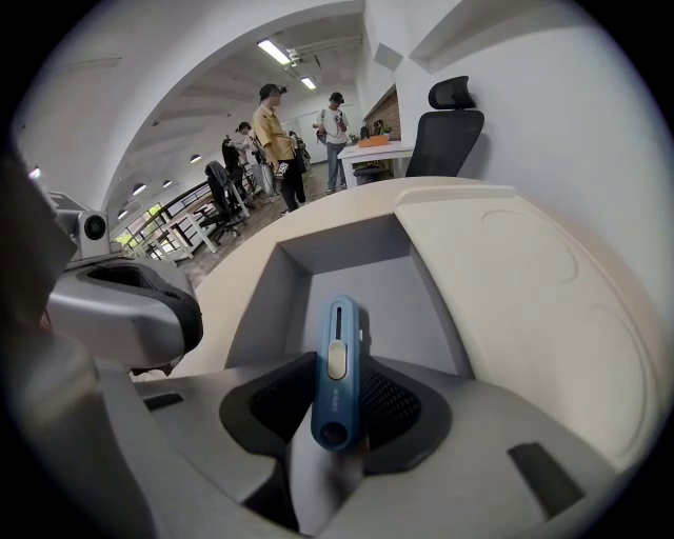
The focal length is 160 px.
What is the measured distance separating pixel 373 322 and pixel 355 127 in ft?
23.95

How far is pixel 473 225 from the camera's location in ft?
0.31

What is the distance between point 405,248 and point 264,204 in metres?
3.58

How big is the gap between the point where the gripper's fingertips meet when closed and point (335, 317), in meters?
0.02

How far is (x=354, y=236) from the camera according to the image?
14.1 cm

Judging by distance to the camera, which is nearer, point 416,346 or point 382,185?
point 416,346

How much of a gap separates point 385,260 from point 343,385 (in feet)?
0.40

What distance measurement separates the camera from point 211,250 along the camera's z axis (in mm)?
2036

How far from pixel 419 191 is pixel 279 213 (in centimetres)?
273.4

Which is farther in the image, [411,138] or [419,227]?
[411,138]

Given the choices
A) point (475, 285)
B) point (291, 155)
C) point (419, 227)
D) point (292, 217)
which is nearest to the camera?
point (475, 285)

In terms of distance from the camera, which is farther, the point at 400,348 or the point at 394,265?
the point at 394,265

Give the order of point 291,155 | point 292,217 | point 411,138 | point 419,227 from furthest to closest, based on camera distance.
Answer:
point 291,155
point 411,138
point 292,217
point 419,227

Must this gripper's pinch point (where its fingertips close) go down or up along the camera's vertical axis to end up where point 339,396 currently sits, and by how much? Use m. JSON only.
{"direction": "down", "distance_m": 0.028}

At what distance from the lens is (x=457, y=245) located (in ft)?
0.28

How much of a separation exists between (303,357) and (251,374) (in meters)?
0.04

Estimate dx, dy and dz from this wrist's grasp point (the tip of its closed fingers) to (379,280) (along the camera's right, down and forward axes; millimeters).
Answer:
(47, -43, 43)

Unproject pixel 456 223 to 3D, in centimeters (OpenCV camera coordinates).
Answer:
(8.7, -3.5, 9.8)

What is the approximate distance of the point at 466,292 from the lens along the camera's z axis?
66 millimetres

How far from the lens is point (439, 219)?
0.10 m

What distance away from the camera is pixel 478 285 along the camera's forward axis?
0.215 ft

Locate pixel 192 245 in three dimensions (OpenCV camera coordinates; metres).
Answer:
(-2.529, -0.433, 2.139)

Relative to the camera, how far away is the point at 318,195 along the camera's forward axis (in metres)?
2.81

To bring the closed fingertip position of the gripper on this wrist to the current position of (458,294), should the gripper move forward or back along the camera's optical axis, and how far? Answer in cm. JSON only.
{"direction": "back", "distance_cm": 4.1}

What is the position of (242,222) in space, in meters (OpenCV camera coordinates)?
(-1.733, -0.875, 2.546)

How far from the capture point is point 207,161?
3607 millimetres

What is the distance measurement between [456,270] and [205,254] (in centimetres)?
283.4
